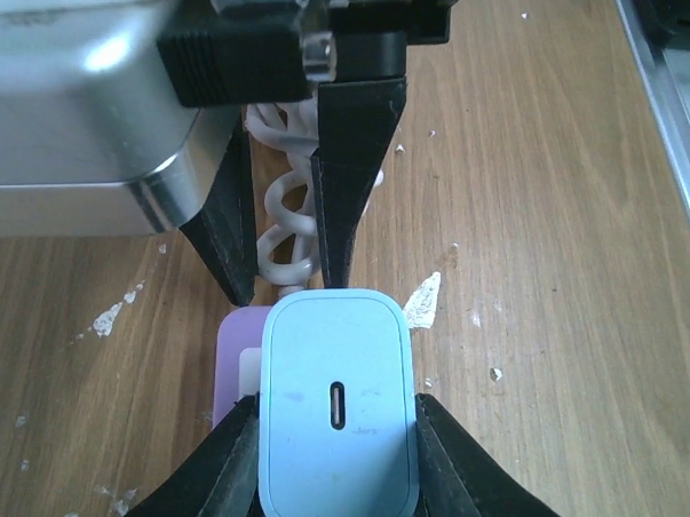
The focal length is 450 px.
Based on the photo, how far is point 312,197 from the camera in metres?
0.18

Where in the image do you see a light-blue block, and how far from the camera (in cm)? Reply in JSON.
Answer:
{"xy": [336, 363], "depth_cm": 8.1}

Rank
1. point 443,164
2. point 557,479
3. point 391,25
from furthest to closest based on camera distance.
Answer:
point 443,164 > point 557,479 > point 391,25

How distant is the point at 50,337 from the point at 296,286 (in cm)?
9.5

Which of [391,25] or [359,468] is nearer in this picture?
[359,468]

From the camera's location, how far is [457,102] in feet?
0.77

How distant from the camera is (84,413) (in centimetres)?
15.6

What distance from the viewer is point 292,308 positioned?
8.4 centimetres

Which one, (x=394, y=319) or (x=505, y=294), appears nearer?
(x=394, y=319)

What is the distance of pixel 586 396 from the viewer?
17.7 centimetres

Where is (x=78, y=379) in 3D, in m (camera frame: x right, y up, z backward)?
(-0.098, -0.044, -0.161)

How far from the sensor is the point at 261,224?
0.633 feet

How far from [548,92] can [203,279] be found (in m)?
0.20

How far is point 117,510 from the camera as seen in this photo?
145mm

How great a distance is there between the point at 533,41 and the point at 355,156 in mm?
207

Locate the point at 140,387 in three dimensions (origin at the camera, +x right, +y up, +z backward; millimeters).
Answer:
(-75, -47, -162)

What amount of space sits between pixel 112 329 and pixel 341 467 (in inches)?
5.07

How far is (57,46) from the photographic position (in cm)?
4.2
